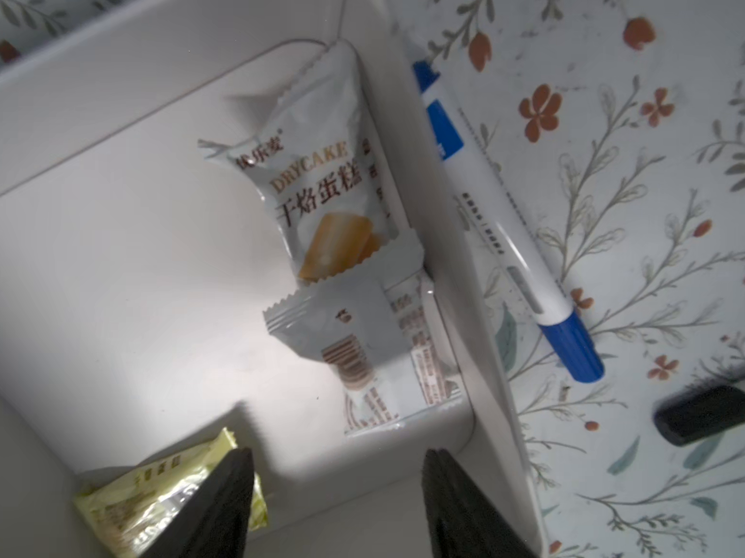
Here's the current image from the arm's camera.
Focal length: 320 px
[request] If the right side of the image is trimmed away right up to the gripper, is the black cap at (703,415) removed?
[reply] Yes.
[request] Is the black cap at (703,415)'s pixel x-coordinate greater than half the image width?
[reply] Yes.
